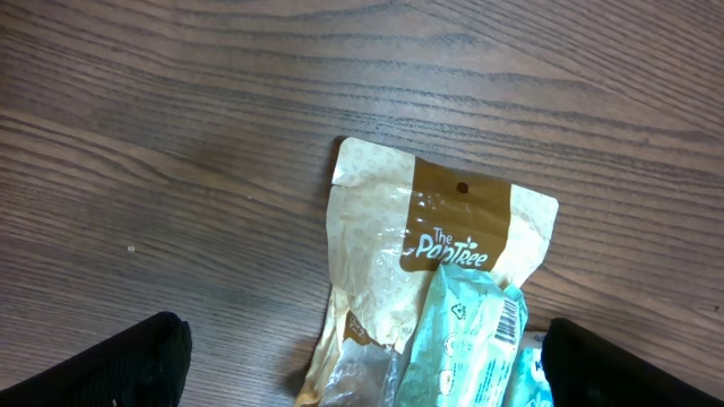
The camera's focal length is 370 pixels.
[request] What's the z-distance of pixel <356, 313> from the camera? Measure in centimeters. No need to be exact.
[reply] 21 cm.
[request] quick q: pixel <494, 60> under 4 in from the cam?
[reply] No.
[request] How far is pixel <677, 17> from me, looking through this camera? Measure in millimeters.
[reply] 230 mm.
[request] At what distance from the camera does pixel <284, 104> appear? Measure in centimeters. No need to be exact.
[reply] 21 cm.
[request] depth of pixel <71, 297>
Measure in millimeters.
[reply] 217 mm.
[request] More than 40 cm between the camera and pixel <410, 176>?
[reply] No.
